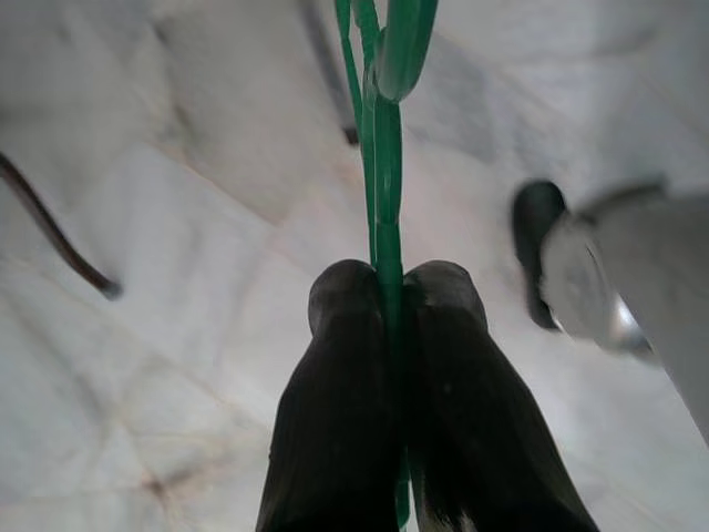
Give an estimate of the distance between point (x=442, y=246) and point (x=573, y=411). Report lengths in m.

0.285 meters or so.

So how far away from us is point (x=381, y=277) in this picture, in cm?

About 8.7 centimeters.

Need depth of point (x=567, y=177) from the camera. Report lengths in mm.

552 millimeters, roughly.

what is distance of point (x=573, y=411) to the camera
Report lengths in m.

0.599 meters.

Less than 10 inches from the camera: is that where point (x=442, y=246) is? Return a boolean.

false

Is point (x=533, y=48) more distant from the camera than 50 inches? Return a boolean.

false

